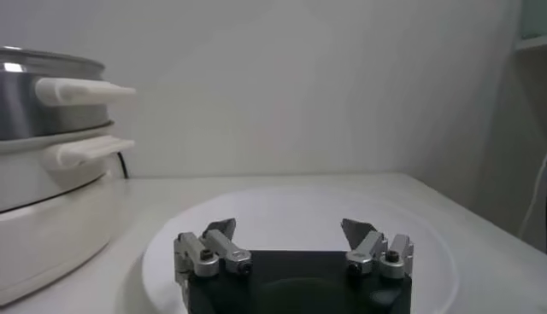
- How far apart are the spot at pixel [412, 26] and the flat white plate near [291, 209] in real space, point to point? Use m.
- Roughly 0.459 m.
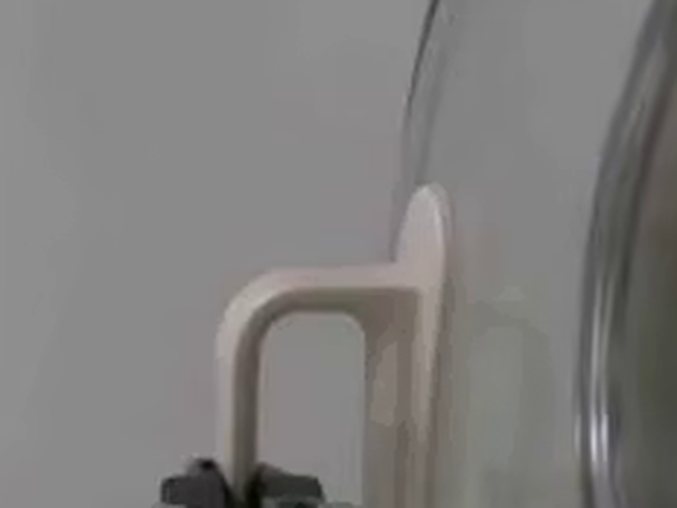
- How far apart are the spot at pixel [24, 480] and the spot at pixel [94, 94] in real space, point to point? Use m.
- Roughly 0.235 m.
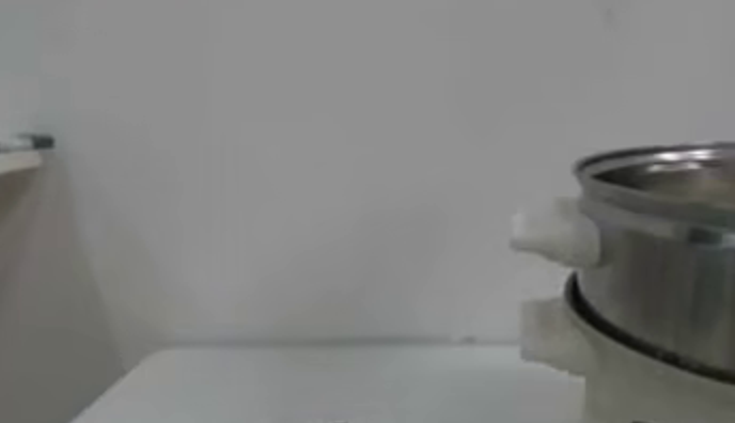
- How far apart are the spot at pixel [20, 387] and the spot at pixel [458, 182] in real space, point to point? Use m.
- Roughly 0.532 m.
